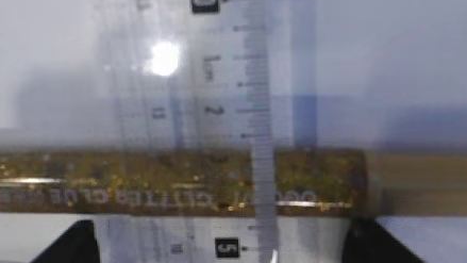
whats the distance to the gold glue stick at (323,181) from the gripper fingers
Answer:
around 3.1 cm
